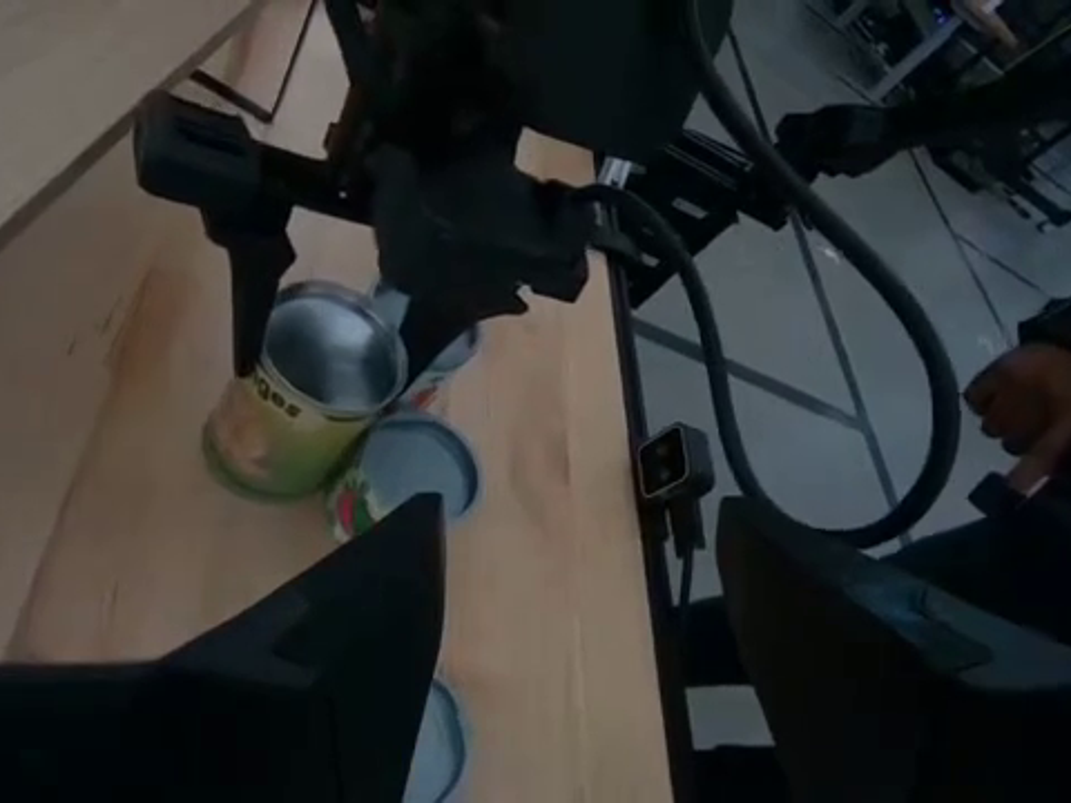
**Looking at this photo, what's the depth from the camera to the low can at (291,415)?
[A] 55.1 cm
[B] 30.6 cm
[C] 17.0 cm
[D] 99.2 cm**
[B]

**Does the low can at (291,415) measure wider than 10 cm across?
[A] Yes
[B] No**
[B]

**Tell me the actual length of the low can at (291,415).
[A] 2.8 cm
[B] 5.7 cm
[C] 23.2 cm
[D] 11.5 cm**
[D]

